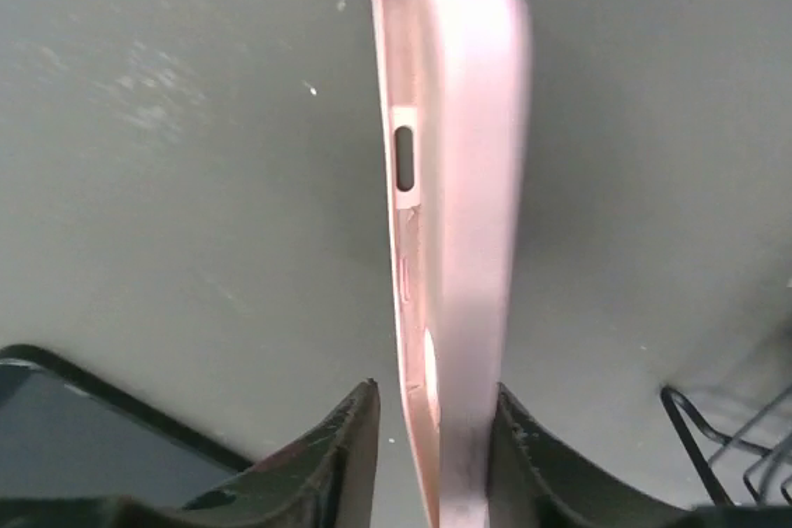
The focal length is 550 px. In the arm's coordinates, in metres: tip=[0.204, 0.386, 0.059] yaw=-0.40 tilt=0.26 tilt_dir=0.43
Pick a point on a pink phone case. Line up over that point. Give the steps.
Pink phone case: at (459, 189)
Spot straight below the gripper: (431, 394)
Offset right in the picture ≈ 0.000 m
Offset up in the picture ≈ 0.072 m
Picture right, in the arm's axes = (cos(yaw), sin(yaw)) = (cos(-0.40), sin(-0.40)) = (0.921, -0.389)
Picture up, in the arm's axes = (-sin(yaw), cos(yaw)) = (0.389, 0.921)
Move = offset right × picture right + offset up × picture up = 0.000 × (0.921, -0.389) + 0.072 × (0.389, 0.921) = (0.028, 0.066) m
Goal = tip + move = (0.204, 0.386) + (0.028, 0.066) = (0.232, 0.452) m
Distance to move = √(0.028² + 0.066²) = 0.072 m
Lined up before moving (within 0.02 m)? 0.072 ≥ 0.02, so no
